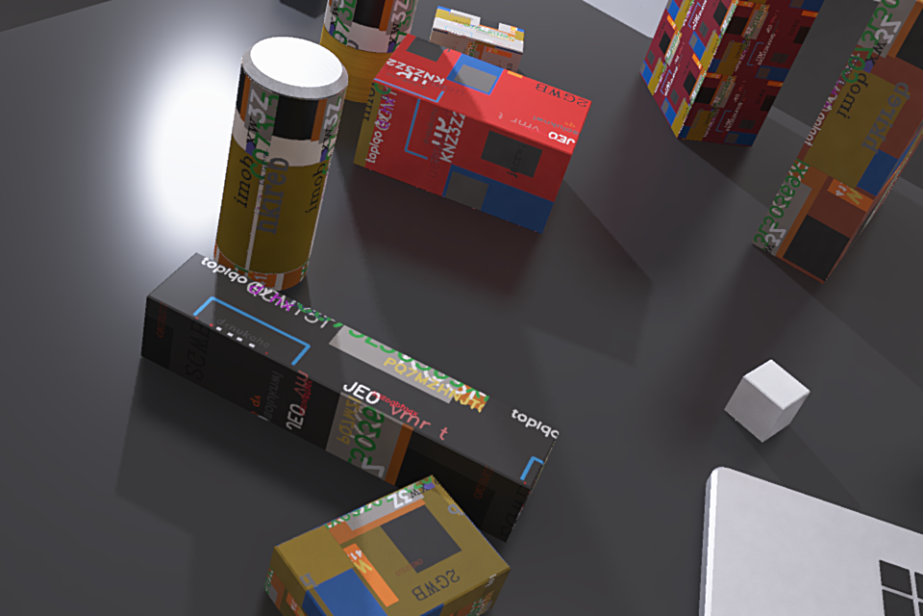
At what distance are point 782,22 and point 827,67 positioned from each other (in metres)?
2.052

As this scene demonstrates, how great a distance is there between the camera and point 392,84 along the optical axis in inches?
27.88

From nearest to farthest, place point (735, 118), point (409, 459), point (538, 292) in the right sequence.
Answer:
point (409, 459) → point (538, 292) → point (735, 118)

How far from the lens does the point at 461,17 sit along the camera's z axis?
874 mm

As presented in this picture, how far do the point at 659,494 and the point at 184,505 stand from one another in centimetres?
24.2

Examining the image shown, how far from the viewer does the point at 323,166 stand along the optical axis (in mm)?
587

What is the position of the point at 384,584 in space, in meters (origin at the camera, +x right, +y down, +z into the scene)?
(-0.032, 0.114, 0.471)

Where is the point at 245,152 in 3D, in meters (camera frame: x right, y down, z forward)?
(-0.109, -0.078, 0.573)

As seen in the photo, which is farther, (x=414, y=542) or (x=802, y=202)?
(x=802, y=202)

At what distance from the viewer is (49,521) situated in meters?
0.489

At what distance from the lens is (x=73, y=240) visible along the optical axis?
624 mm

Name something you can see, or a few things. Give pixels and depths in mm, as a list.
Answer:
- box (479, 38): 856 mm

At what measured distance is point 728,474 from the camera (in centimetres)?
60.0

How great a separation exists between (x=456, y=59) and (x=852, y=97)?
25.4 cm

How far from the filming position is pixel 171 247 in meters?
0.640

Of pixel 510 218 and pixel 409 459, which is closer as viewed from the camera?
pixel 409 459

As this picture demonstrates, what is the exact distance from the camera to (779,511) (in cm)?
58.9

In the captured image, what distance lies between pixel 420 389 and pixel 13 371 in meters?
0.195
